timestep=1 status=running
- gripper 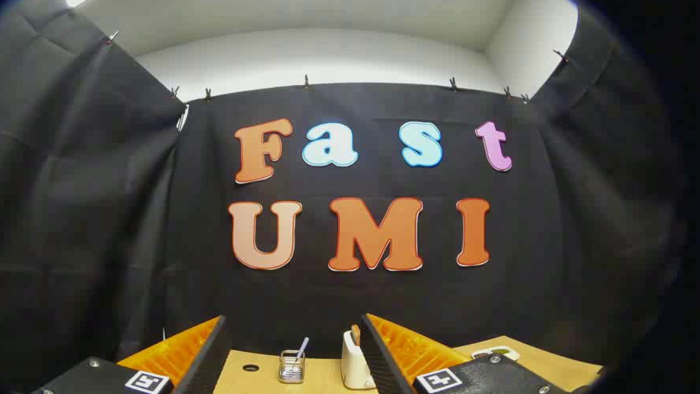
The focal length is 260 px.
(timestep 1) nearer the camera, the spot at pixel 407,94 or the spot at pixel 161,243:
spot at pixel 161,243
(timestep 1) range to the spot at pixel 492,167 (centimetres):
107
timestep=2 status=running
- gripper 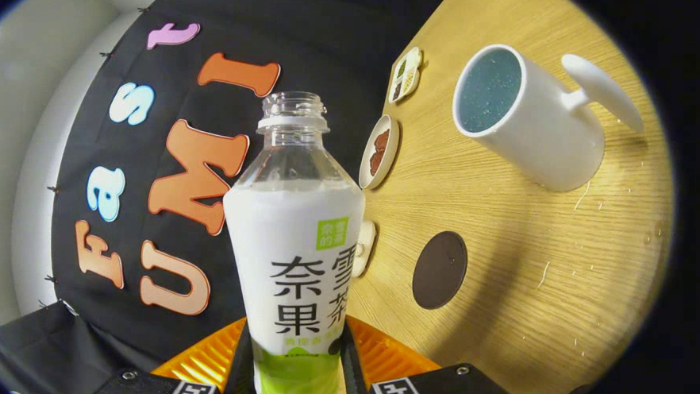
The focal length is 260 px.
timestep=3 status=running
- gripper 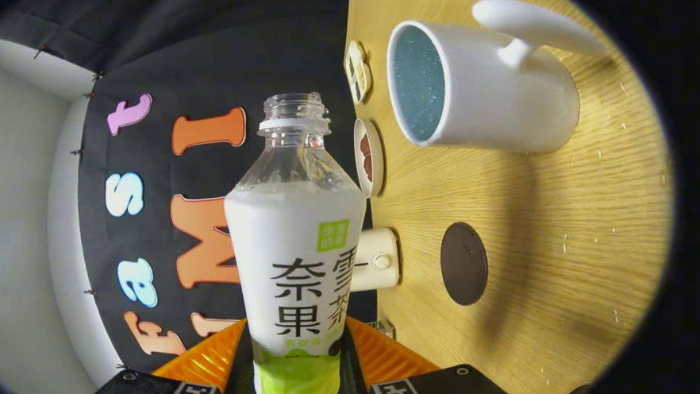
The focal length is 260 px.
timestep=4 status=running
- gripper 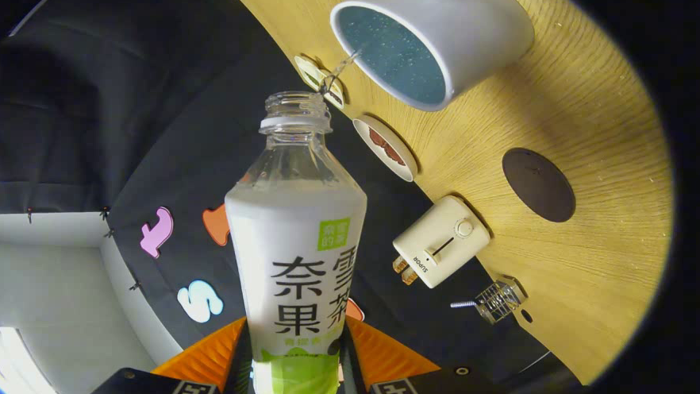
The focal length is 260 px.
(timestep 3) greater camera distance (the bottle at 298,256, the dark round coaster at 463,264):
dark round coaster
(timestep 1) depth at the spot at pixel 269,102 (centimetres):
117
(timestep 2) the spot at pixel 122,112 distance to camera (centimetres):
67
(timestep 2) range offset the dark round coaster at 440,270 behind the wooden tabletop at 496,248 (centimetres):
6
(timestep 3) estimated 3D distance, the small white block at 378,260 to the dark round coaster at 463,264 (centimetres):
19
